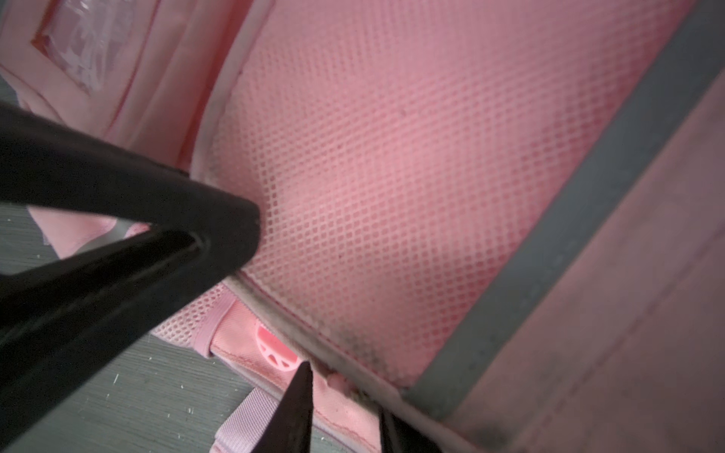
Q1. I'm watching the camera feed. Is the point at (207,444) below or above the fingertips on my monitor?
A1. below

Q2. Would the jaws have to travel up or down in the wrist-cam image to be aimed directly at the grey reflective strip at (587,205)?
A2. up

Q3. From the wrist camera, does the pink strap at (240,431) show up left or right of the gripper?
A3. left

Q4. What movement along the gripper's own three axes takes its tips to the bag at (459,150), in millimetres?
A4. 27 millimetres to the right, then 76 millimetres up, then 1 millimetre back

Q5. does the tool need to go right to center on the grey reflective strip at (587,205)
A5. yep

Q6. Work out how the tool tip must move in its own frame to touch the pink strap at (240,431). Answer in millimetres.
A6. 74 millimetres to the left, then 113 millimetres down, then 38 millimetres forward

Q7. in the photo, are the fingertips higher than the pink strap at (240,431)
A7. yep

